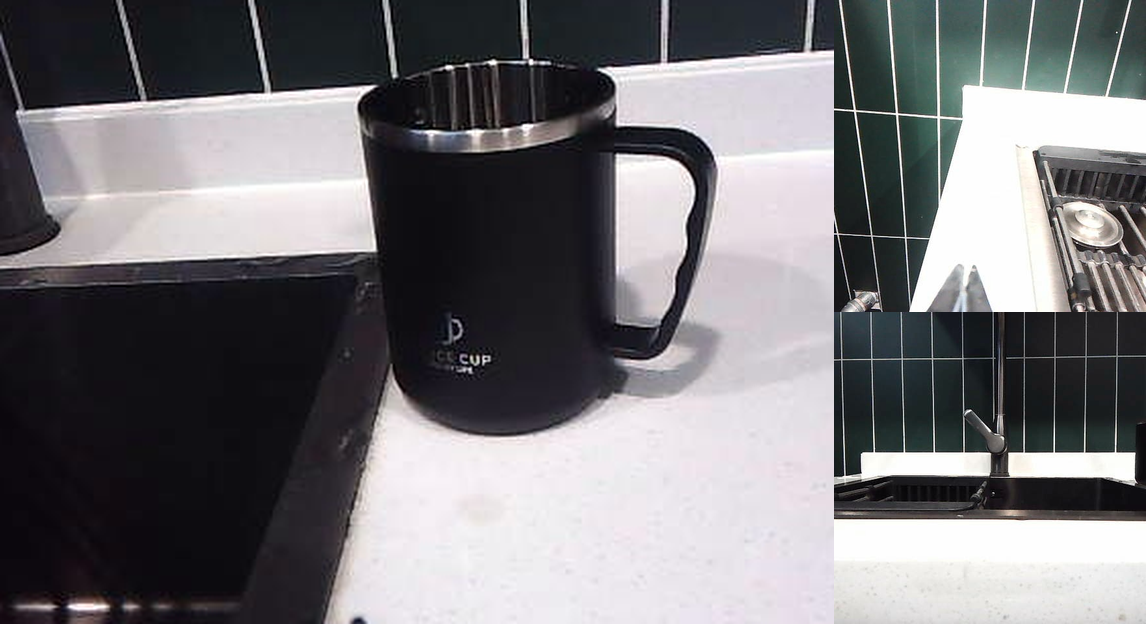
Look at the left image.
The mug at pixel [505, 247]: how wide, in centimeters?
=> 10.8 centimeters
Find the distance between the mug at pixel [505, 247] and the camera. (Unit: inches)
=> 11.2 inches
